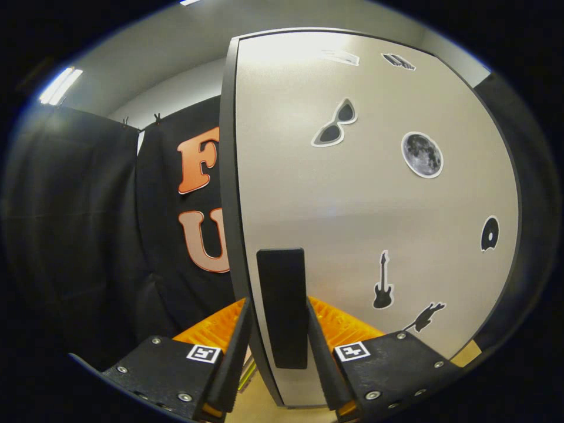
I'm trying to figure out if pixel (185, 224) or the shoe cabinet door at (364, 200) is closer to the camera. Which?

shoe cabinet door at (364, 200)

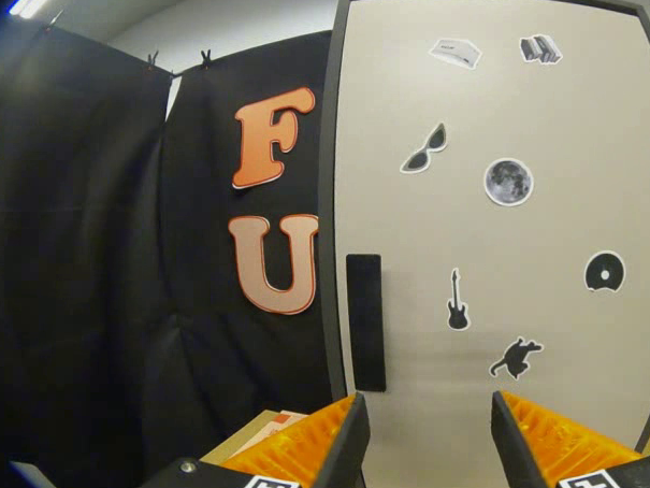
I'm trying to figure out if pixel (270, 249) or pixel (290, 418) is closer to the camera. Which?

pixel (290, 418)

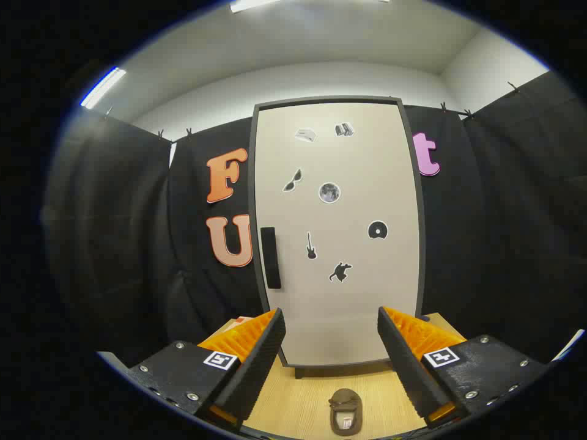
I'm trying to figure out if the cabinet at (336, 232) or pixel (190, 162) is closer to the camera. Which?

cabinet at (336, 232)

